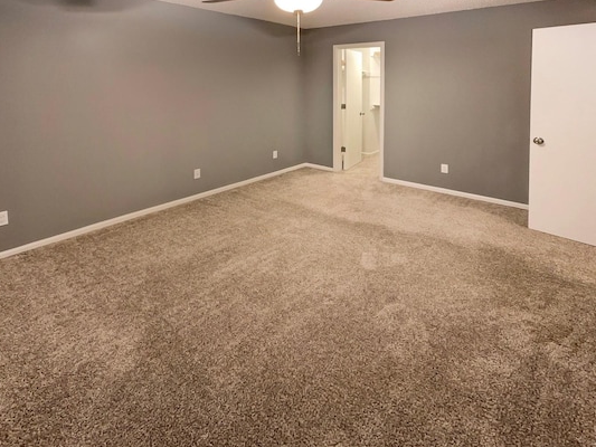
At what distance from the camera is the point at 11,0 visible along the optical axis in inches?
142

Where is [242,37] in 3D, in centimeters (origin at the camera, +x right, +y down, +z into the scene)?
(-74, -246, 586)

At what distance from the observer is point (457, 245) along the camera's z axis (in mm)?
3990

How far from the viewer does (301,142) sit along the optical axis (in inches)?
288

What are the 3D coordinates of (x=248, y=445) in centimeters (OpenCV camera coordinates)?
(-20, 91, 181)

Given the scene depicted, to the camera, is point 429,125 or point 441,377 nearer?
point 441,377

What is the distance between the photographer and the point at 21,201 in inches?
154

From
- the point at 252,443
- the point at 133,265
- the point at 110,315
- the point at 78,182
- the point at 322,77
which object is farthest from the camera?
the point at 322,77

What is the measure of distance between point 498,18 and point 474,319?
12.4ft

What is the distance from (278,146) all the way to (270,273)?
147 inches

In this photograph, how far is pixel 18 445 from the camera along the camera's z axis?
71.1 inches

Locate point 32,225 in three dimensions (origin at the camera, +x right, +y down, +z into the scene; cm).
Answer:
(-243, 2, 402)

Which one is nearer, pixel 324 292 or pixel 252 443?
pixel 252 443

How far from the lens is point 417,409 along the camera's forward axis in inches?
78.5

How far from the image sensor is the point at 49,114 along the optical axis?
400 cm

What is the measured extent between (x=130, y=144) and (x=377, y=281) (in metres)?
3.08

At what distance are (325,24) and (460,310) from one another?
4.92m

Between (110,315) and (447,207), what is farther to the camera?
(447,207)

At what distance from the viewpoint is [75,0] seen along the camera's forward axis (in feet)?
13.2

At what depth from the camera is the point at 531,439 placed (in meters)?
1.82

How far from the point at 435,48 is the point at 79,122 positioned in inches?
166

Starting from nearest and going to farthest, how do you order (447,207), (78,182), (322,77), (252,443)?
(252,443), (78,182), (447,207), (322,77)

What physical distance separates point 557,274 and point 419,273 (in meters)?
1.03
